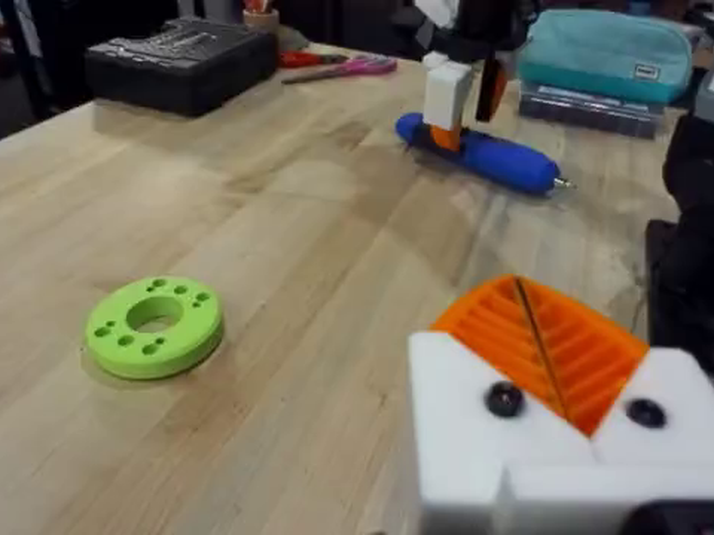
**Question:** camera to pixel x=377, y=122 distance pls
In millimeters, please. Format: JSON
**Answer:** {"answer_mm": 717}

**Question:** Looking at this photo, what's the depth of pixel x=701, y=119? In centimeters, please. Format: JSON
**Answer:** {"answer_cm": 36.3}

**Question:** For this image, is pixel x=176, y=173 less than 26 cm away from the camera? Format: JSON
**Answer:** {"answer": false}

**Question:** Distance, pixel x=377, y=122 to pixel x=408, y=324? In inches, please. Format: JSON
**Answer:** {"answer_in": 15.1}

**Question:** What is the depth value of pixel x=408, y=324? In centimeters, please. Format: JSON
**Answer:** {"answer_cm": 41.4}

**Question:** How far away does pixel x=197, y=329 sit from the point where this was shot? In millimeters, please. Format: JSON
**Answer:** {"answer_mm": 374}

